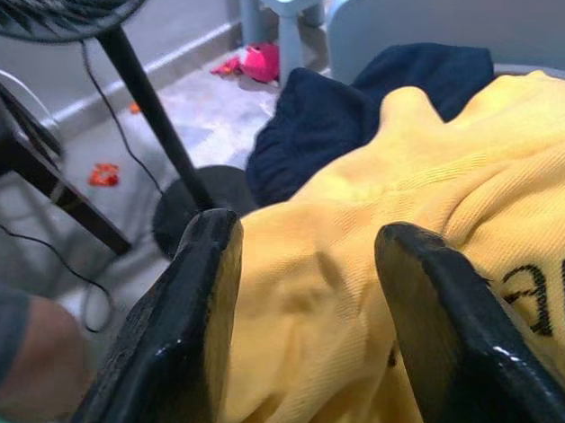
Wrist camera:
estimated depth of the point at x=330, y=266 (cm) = 12
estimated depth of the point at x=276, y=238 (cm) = 14
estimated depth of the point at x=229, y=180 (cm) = 100
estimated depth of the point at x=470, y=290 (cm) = 7
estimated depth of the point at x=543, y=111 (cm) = 16
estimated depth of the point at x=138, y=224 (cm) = 98
